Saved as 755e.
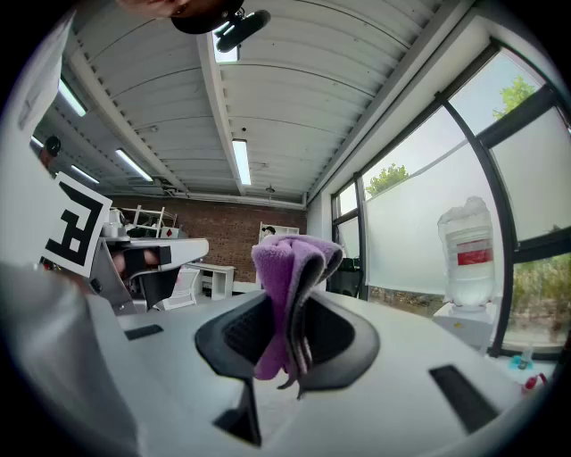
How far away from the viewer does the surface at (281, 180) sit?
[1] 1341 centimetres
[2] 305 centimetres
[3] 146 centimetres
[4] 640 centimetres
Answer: 2
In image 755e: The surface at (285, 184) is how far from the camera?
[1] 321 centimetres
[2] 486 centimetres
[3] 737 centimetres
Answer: 1
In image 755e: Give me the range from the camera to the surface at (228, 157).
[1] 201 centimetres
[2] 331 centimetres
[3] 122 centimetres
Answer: 1
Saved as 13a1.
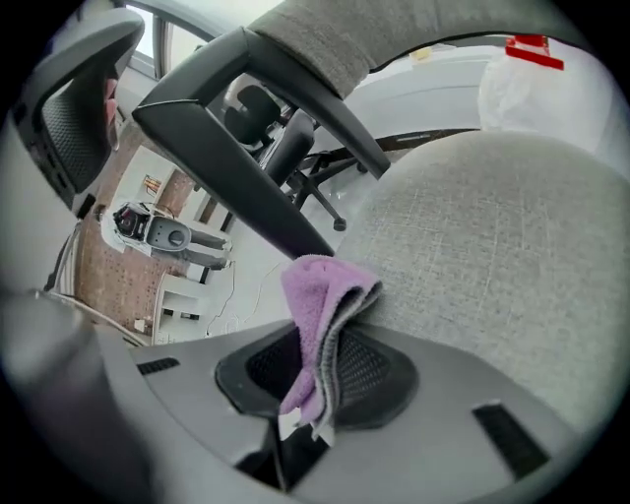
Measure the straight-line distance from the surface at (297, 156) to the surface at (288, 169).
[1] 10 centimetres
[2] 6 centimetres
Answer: 2
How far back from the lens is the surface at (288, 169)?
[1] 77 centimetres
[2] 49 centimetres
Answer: 2
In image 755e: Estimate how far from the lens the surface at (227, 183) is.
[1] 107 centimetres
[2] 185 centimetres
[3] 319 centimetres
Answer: 3
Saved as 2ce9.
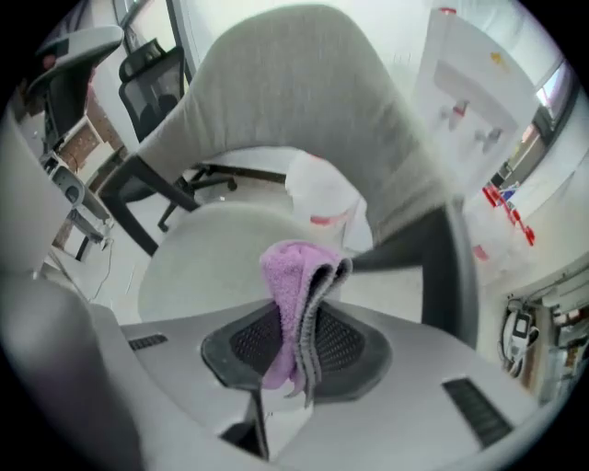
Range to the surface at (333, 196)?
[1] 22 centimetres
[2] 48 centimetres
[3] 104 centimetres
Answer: 2
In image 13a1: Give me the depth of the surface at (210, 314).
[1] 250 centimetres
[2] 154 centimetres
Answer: 2
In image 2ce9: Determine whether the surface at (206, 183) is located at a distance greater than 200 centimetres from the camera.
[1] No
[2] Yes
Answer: 1
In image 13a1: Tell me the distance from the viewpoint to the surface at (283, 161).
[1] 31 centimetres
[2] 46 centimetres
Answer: 2
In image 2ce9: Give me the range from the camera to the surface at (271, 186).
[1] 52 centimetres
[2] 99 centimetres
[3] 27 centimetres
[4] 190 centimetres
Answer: 2
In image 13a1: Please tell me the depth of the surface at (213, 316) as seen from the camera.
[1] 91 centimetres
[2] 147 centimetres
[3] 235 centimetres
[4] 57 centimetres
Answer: 2
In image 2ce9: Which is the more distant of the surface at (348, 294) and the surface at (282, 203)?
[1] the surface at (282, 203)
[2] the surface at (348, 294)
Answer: 1
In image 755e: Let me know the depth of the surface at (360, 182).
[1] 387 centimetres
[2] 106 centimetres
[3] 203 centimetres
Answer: 3
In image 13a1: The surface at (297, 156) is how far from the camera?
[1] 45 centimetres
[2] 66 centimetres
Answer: 1
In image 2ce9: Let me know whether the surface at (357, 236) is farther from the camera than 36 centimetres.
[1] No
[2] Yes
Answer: 2
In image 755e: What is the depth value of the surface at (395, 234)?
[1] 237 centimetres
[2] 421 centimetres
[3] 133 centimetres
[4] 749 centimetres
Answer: 3
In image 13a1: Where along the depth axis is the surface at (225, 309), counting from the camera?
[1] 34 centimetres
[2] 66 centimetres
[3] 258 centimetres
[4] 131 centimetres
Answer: 4
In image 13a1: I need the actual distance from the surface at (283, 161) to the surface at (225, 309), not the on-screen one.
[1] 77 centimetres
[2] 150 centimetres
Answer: 2
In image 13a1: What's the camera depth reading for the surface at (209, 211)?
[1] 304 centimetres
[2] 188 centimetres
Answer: 2
